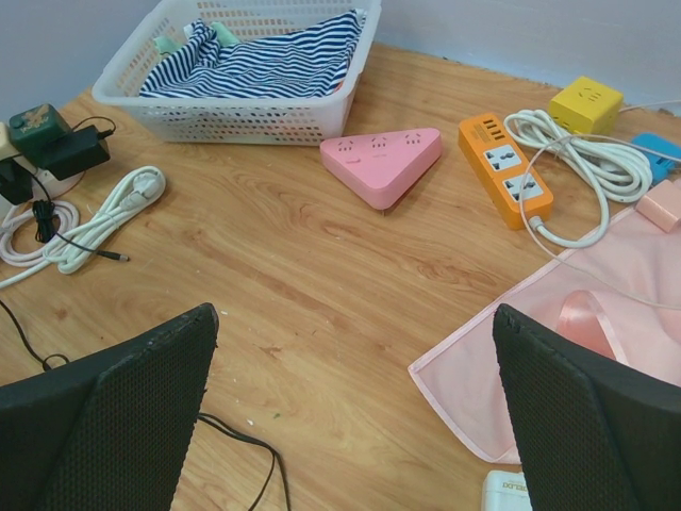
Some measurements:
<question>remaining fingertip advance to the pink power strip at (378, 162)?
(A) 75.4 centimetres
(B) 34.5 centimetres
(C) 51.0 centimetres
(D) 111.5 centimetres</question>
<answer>B</answer>
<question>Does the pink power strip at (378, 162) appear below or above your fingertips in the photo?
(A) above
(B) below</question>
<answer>A</answer>
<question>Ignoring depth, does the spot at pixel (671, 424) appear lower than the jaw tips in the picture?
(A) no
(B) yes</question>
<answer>B</answer>
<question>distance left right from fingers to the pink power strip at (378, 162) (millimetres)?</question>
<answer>Right by 11 millimetres.</answer>
